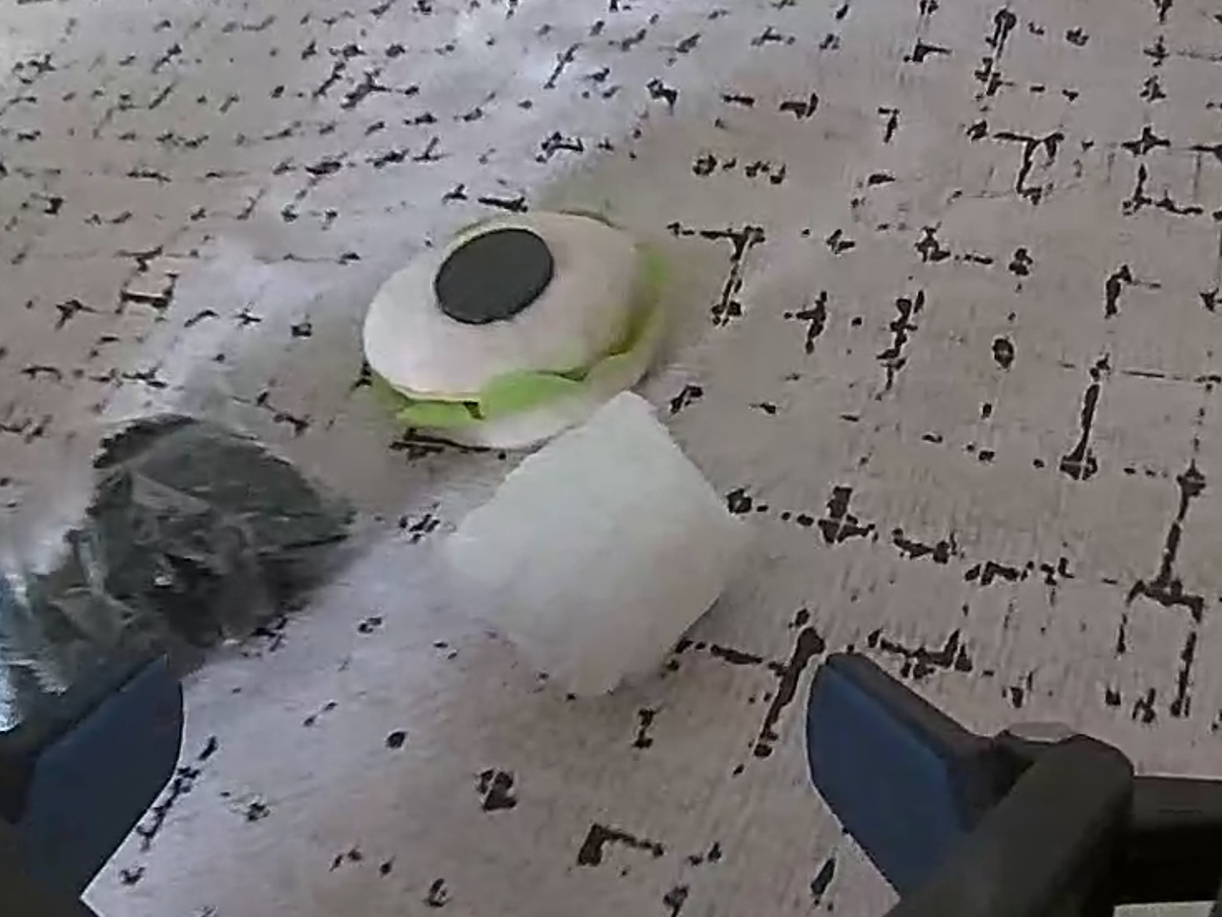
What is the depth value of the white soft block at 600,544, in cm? 20.0cm
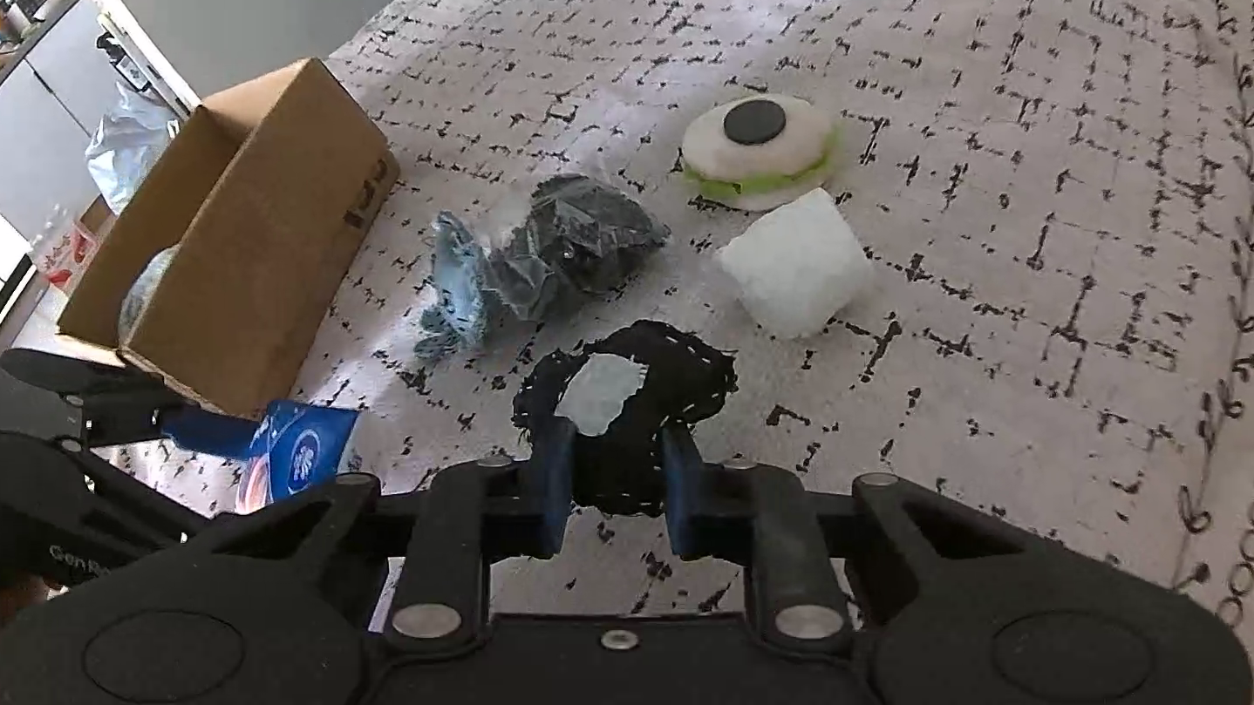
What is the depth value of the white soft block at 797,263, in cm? 20.4cm
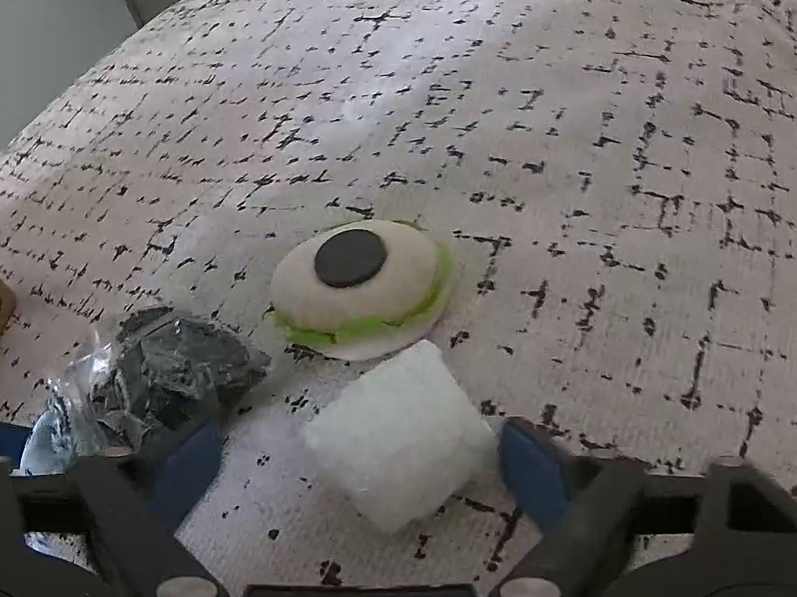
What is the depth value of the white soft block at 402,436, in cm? 14.8cm
